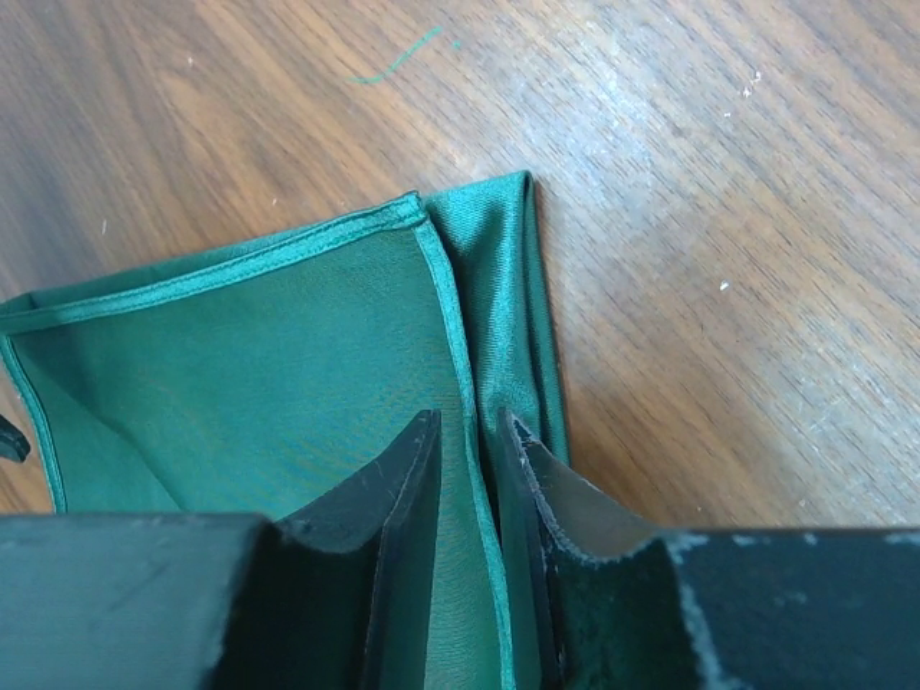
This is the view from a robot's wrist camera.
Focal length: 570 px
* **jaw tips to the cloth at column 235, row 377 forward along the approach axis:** 43 millimeters
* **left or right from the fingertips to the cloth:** left
